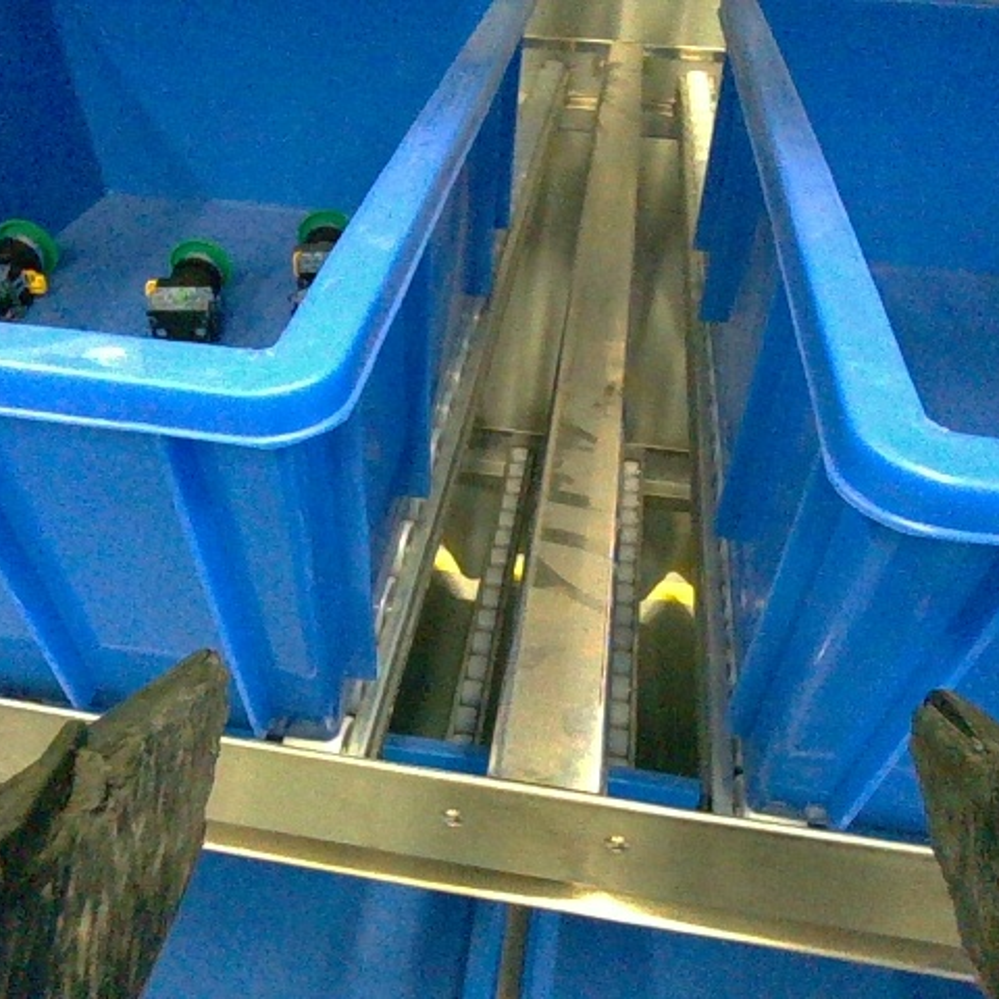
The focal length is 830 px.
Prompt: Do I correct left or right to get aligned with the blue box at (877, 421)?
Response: For the blue box at (877, 421), it's right.

